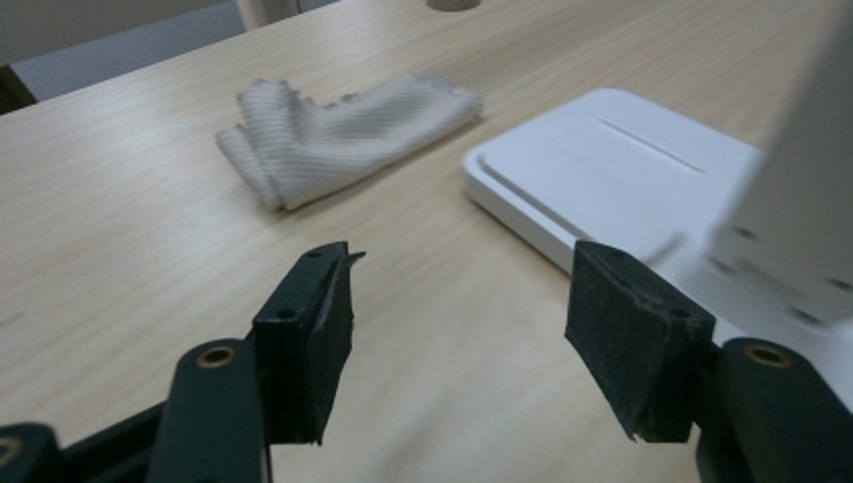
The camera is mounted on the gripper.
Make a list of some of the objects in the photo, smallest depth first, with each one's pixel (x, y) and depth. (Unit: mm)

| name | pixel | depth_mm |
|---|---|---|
| white plastic cutting board | [632, 174] | 194 |
| white cloth | [294, 151] | 205 |

